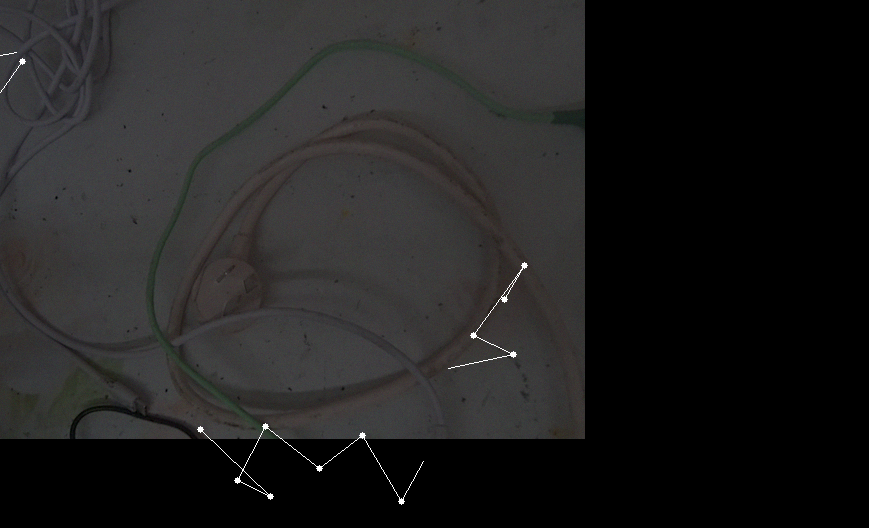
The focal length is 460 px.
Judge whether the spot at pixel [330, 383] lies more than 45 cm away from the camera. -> No.
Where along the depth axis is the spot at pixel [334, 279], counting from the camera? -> I'd estimate 24.4 cm.
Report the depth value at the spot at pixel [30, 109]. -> 32.1 cm.
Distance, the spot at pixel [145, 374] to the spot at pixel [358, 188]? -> 15.3 cm or so.
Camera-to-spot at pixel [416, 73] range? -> The depth is 27.2 cm.
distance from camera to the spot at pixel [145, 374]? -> Close to 24.8 cm.
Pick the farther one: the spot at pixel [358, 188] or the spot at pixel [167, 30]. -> The spot at pixel [167, 30] is farther.
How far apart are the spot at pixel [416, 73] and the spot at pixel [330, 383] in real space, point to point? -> It comes to 16.9 cm.
